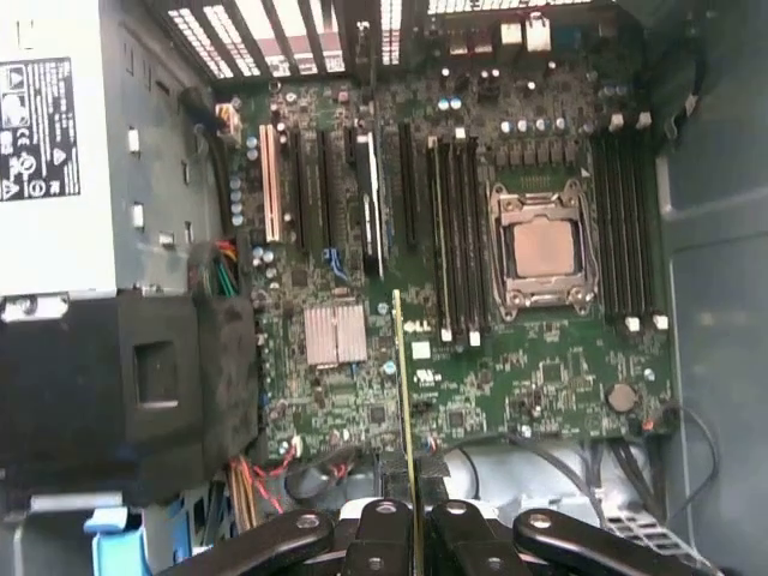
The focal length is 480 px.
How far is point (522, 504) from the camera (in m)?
0.35
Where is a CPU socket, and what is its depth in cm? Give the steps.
Position in the image: (543, 251)
Edges: (540, 192), (547, 306)
Size in pixels = sqrt((547 - 540)^2 + (306 - 192)^2) = 114 px
True size ≈ 8.5 cm
Distance = focal length * true size / size in pixels = 480 * 8.5 / 114 = 35.8 cm
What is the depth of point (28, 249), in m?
0.21
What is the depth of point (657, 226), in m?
0.36
